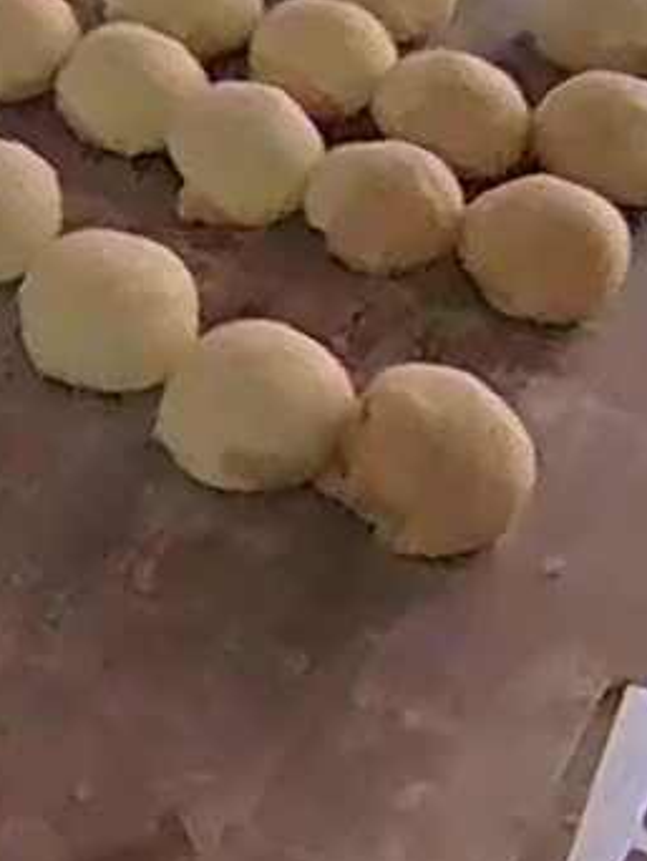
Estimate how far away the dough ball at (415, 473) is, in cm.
49.6
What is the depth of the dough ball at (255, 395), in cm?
51.6
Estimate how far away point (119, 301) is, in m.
0.54
